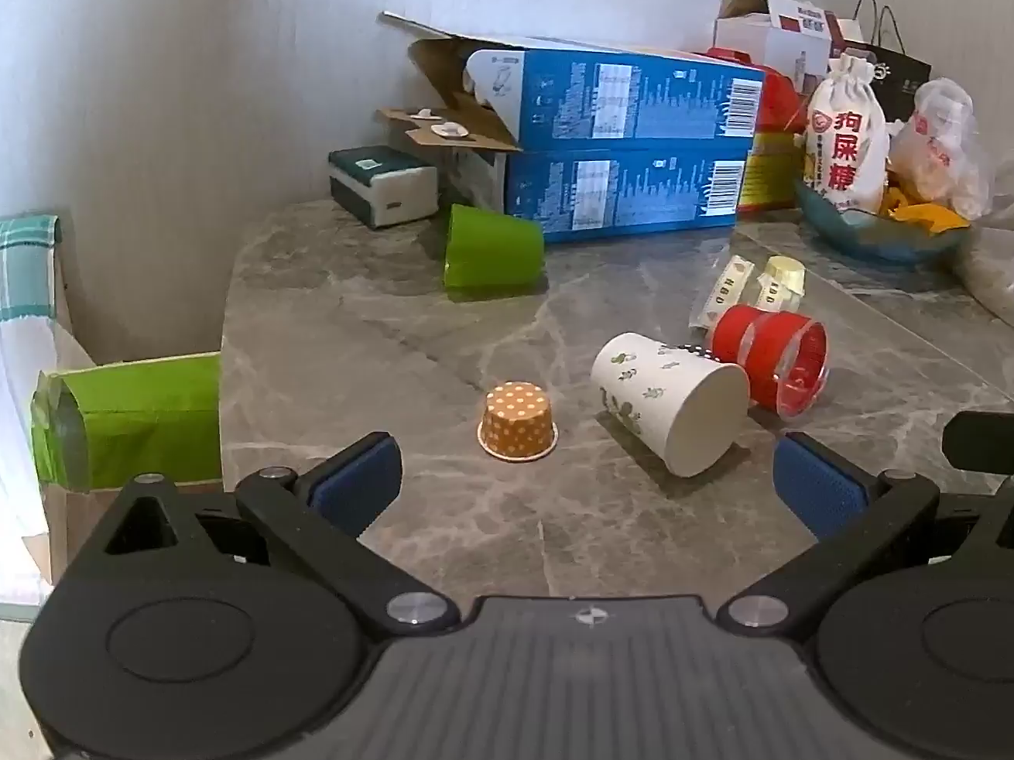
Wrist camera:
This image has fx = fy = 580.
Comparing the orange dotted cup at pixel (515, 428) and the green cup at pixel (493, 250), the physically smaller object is the orange dotted cup.
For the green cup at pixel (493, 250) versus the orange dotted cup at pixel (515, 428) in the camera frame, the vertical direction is up.
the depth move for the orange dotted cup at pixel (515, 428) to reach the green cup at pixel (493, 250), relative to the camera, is farther
